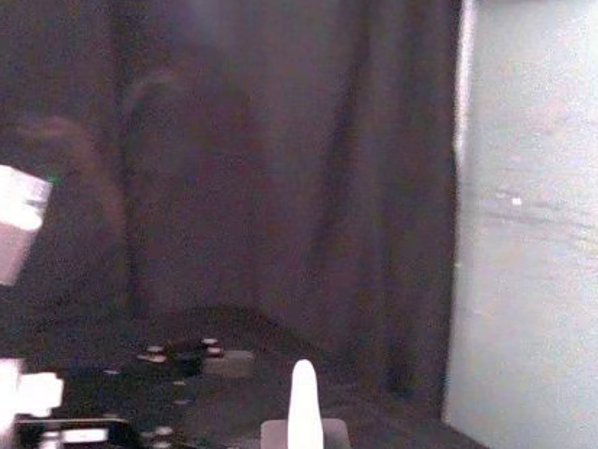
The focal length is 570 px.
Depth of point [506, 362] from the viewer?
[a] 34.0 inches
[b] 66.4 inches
a
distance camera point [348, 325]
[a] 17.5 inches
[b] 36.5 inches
b
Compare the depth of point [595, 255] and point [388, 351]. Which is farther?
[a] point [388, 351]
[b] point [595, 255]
a
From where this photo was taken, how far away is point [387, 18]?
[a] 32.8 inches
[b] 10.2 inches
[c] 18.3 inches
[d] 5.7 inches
a
